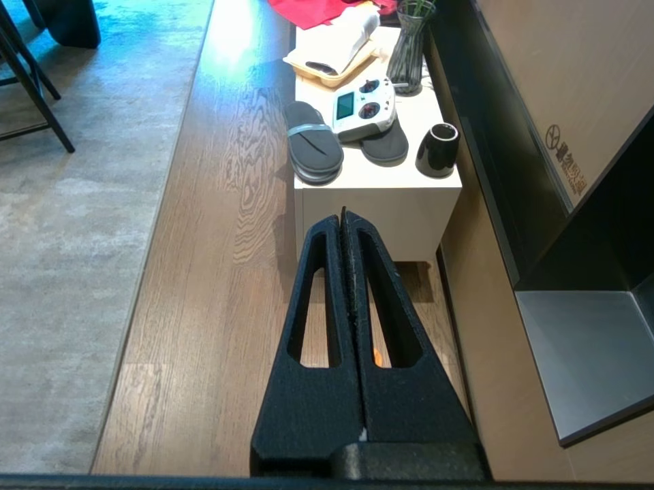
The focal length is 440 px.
Query: distance from the point at (465, 180) to the point at (560, 108)? [meters]
Result: 0.40 metres
Query: What's the distance from my viewpoint to the point at (560, 108)? [meters]
Result: 0.76 metres
Query: Checking: how far is the point at (138, 305) from the point at (189, 165)? [meters]
Result: 0.59 metres
Query: does the camera sit more than 1.7 metres from the point at (138, 305)
True or false?
Result: false
Query: What's the depth of the point at (465, 180) in this frame? [meters]
Result: 1.15 metres
Query: Determine the distance from the point at (158, 245) to the point at (42, 65). [meters]
Result: 1.28 metres
